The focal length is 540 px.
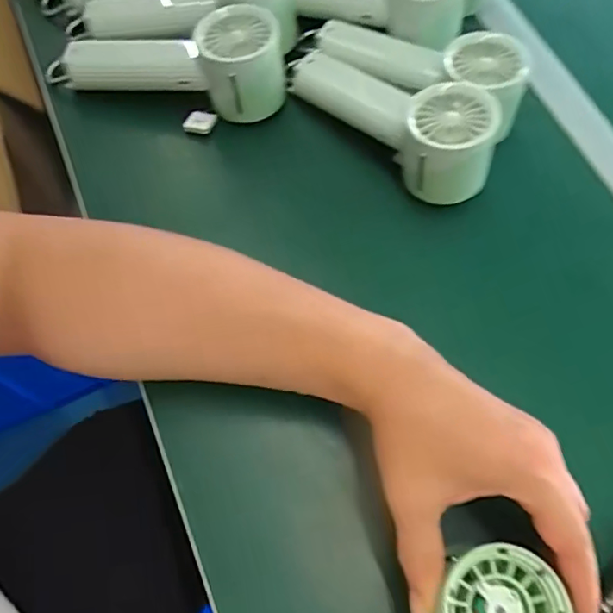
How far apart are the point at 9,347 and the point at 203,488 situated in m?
0.153

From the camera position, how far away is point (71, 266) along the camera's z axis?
0.974 ft

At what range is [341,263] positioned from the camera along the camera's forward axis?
1.951ft

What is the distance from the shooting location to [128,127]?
0.459m

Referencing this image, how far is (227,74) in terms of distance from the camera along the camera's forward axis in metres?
0.399

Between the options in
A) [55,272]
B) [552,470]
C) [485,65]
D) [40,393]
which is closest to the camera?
[552,470]

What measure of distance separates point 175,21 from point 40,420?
36.8 centimetres

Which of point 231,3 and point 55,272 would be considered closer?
point 55,272

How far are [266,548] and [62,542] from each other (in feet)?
0.862

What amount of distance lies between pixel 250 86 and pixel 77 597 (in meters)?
0.481

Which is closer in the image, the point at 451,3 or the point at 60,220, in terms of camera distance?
the point at 60,220

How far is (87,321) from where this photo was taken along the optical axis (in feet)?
0.980

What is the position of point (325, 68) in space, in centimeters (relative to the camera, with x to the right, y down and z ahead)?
(1.5, -19.1, 43.3)

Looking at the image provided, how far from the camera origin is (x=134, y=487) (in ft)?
1.689

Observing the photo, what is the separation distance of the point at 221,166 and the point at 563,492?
36.7 cm

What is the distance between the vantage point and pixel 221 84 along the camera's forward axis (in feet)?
1.348

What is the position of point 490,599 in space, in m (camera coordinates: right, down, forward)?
(0.093, 0.149, 0.270)

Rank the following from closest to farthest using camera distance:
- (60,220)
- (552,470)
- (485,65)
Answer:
(552,470), (60,220), (485,65)

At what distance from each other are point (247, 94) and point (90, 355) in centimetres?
23.6

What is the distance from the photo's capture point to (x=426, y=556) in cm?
26.5

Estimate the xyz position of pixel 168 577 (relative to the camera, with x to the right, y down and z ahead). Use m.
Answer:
(-0.134, 0.263, 0.516)

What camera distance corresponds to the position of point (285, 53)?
47.6 centimetres

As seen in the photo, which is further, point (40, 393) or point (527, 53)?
point (40, 393)
